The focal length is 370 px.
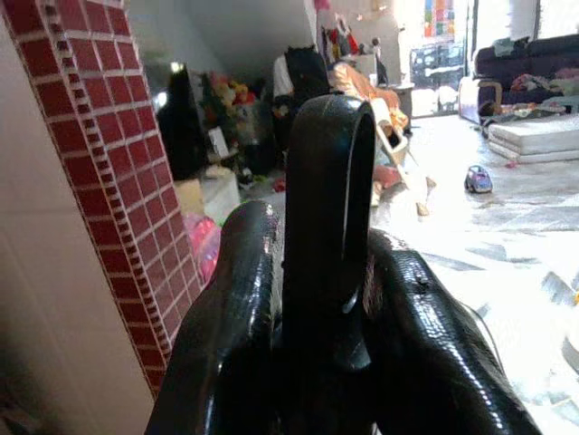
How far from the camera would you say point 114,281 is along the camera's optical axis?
0.606 metres

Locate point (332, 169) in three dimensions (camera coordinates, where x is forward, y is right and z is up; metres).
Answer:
(0.069, 0.008, 0.009)

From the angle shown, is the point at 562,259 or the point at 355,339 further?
the point at 562,259

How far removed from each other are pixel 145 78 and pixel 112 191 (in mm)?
226

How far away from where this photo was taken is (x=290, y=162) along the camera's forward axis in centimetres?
7.4

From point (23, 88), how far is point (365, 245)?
59.7cm

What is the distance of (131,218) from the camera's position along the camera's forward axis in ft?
1.930

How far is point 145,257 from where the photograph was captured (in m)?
0.614

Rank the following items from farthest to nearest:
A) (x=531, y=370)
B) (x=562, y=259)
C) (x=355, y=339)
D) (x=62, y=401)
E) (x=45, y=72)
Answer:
(x=562, y=259) > (x=531, y=370) > (x=62, y=401) > (x=45, y=72) > (x=355, y=339)

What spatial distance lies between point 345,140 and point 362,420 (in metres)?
0.052

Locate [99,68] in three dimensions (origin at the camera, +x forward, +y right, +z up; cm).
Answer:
(53.8, -27.9, 21.7)

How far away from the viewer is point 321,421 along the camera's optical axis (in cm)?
6.9

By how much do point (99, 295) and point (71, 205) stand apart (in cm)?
16.6

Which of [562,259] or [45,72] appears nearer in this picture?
[45,72]

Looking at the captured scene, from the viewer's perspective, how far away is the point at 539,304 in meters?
1.200

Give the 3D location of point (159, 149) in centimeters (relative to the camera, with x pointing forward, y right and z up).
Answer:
(68.1, -24.0, 12.4)

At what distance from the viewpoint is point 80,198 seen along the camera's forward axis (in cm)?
55.6

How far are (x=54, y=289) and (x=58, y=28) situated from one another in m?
0.429

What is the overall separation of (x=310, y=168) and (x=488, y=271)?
155.5 centimetres

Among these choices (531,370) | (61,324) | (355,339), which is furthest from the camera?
(531,370)

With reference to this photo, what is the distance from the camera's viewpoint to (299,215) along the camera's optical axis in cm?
7.2

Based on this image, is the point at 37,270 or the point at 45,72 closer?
the point at 45,72

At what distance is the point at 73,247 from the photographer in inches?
23.58
